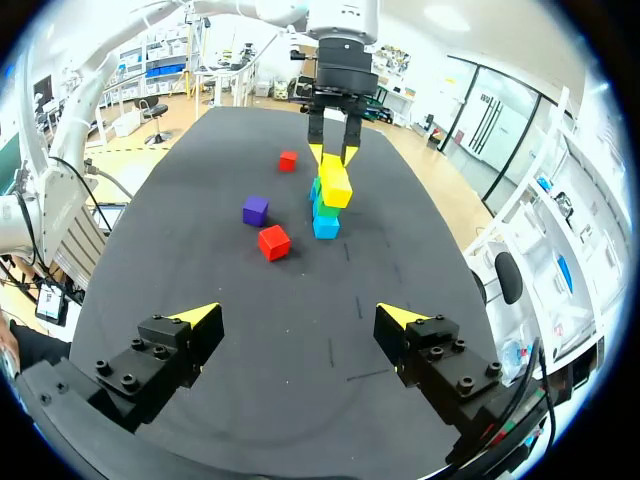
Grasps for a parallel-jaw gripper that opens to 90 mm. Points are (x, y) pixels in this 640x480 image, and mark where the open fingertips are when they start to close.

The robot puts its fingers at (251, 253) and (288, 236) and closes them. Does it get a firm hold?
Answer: Yes

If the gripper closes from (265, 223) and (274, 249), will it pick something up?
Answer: No

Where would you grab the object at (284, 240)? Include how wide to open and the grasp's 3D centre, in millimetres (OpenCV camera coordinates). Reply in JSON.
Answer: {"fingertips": [[250, 259], [294, 238]], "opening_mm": 70, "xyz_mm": [-45, 20, 282]}

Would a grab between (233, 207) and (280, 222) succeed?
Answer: Yes

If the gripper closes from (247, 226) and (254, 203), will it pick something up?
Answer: Yes

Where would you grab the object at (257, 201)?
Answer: [[240, 211], [272, 219]]

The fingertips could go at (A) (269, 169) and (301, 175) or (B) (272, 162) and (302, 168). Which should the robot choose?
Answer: B

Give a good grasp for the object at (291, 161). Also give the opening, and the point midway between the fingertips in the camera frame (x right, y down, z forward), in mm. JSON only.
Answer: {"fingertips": [[275, 162], [299, 166]], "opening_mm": 51, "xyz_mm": [-41, -143, 426]}

